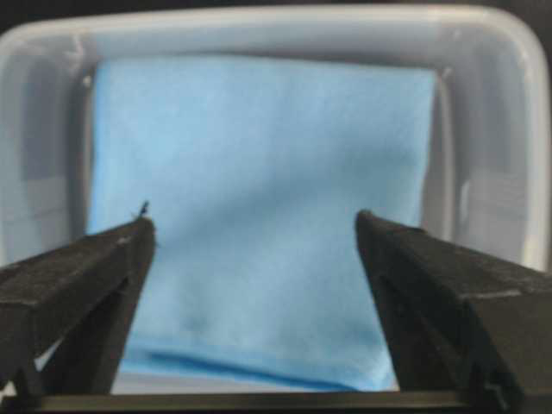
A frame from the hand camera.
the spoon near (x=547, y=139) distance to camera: can't see any spoon
